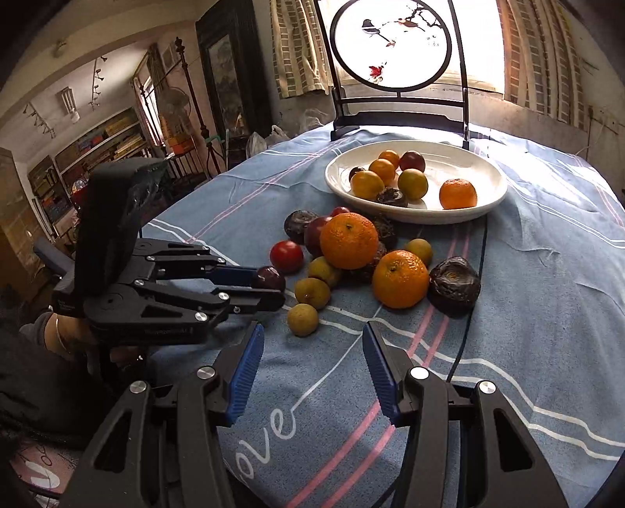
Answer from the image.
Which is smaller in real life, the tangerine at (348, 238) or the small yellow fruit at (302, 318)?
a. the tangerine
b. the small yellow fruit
b
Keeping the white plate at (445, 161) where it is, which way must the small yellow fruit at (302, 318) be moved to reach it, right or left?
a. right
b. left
a
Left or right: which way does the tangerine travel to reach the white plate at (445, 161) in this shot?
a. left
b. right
b
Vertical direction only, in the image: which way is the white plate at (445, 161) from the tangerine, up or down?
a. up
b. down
a
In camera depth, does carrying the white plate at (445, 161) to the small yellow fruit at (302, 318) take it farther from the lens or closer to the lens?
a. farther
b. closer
b
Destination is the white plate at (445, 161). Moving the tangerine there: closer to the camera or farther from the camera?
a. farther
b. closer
a
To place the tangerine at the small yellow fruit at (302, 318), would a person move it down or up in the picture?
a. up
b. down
b
